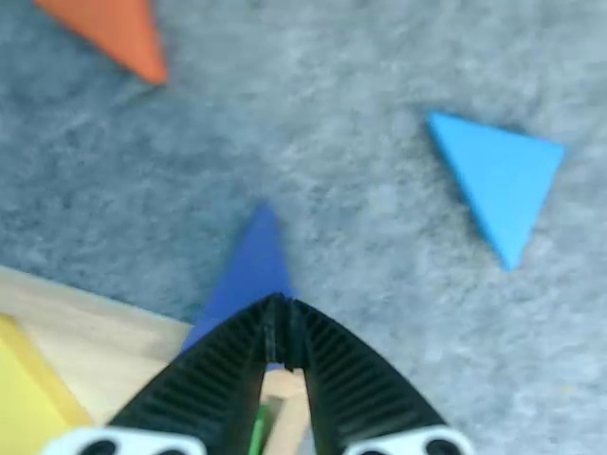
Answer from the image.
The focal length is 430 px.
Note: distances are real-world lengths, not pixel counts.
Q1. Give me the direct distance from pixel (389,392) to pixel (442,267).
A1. roughly 0.050 m

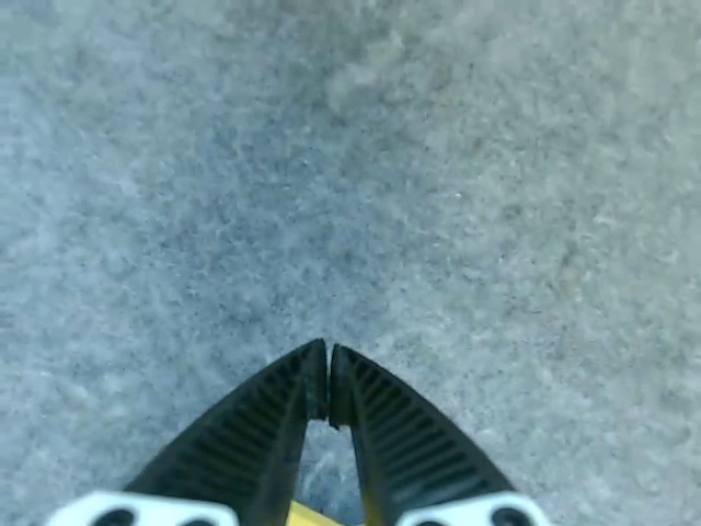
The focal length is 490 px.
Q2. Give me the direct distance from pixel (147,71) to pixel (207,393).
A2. roughly 0.110 m

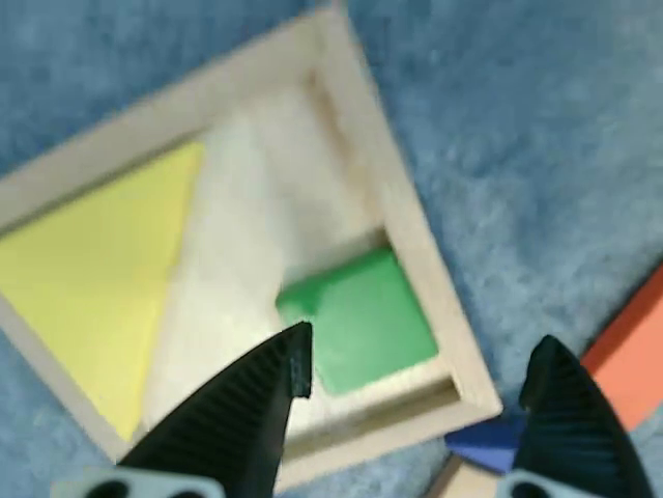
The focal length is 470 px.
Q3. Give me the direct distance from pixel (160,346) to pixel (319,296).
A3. roughly 0.054 m

